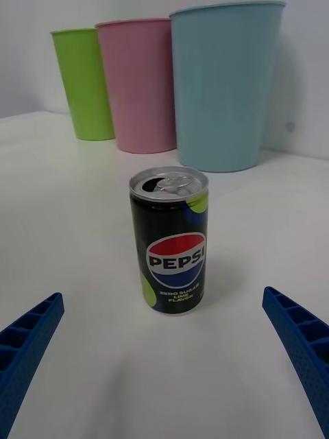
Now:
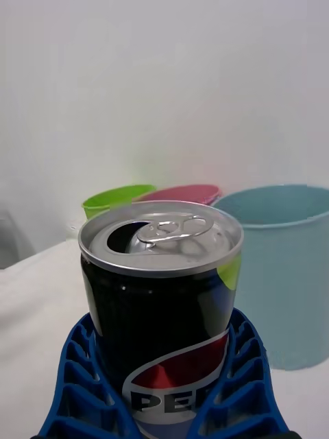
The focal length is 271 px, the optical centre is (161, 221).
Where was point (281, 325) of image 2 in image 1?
[216, 128]
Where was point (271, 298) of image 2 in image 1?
[211, 98]
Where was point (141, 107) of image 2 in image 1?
out of view
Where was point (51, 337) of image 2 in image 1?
[13, 158]
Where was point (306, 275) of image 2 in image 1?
[242, 72]
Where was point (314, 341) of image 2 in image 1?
[241, 149]
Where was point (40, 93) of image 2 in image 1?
out of view
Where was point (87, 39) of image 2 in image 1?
out of view
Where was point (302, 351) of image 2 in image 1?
[230, 157]
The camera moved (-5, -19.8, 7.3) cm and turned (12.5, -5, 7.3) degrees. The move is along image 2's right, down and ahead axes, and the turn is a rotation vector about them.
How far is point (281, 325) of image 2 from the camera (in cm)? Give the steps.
Same point in image 1: (216, 128)
Lens distortion: small
With the camera's turn undone = (216, 128) rotated by (-12.5, 5, -7.3) degrees = (229, 182)
Shift in y = 182 − 325 = -143 px
Pixels from centre = 182 − 221 = -39 px
Depth = (focal length × move down − pixels from centre × move ahead) / shift = (271 × (-19.8) − (-39) × 7.3) / (-143) = (-5365.8 − (-284.7)) / (-143) = -5081.1 / (-143) = 35.5 cm
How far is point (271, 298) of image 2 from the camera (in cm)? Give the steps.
Same point in image 1: (211, 98)
Lens distortion: small
With the camera's turn undone = (211, 98) rotated by (-12.5, 5, -7.3) degrees = (220, 156)
Shift in y = 156 − 298 = -142 px
Pixels from centre = 156 − 221 = -65 px
Depth = (focal length × move down − pixels from centre × move ahead) / shift = (271 × (-19.8) − (-65) × 7.3) / (-142) = (-5365.8 − (-474.5)) / (-142) = -4891.3 / (-142) = 34.4 cm
